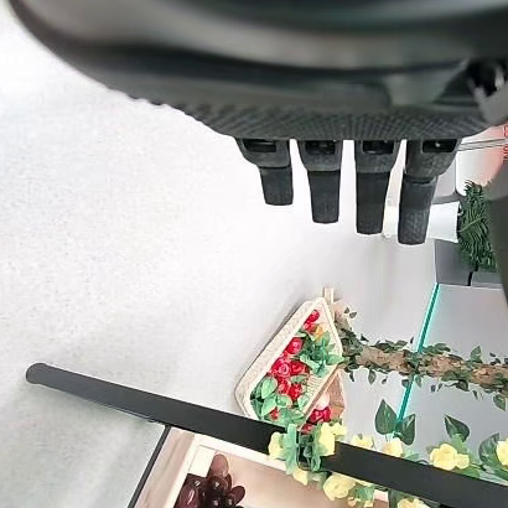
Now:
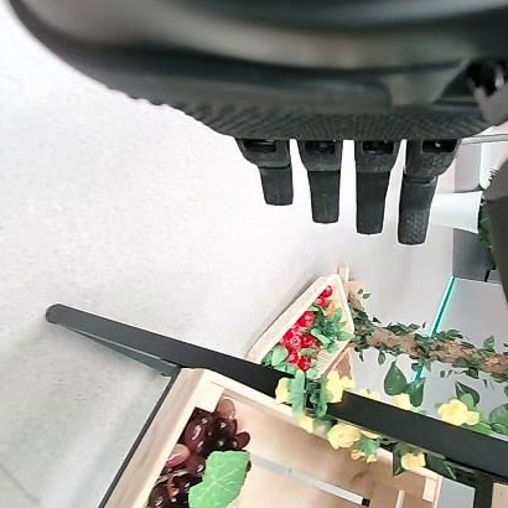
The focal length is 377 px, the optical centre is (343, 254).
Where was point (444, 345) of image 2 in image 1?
[432, 359]
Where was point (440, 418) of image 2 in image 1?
[432, 463]
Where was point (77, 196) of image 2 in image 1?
[53, 251]
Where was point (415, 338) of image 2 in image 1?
[404, 355]
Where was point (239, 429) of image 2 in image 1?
[233, 483]
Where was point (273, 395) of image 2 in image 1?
[266, 452]
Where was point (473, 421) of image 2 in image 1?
[464, 465]
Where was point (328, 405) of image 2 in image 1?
[322, 459]
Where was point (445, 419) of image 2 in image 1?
[436, 464]
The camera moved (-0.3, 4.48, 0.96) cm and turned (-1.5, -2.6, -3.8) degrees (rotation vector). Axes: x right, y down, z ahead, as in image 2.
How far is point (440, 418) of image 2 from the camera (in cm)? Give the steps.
In image 1: (432, 463)
Lens distortion: small
Without the rotation = (432, 463) rotated by (1.5, 2.6, 3.8) degrees = (435, 458)
Parallax in y = 458 - 418 = 40 px
Pixels from centre = 458 - 254 = 204 px
Depth = (focal length × move down - pixels from centre × move ahead) / parallax = (377 × 4.48 - 204 × 0.96) / 40 = (1688.96 - 195.84) / 40 = 1493.12 / 40 = 37.3 cm
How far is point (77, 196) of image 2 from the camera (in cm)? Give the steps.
In image 1: (53, 251)
Lens distortion: small
Without the rotation = (53, 251) rotated by (1.5, 2.6, 3.8) degrees = (80, 223)
Parallax in y = 223 - 196 = 27 px
Pixels from centre = 223 - 254 = -31 px
Depth = (focal length × move down - pixels from centre × move ahead) / parallax = (377 × 4.48 - (-31) × 0.96) / 27 = (1688.96 - (-29.76)) / 27 = 1718.72 / 27 = 63.7 cm
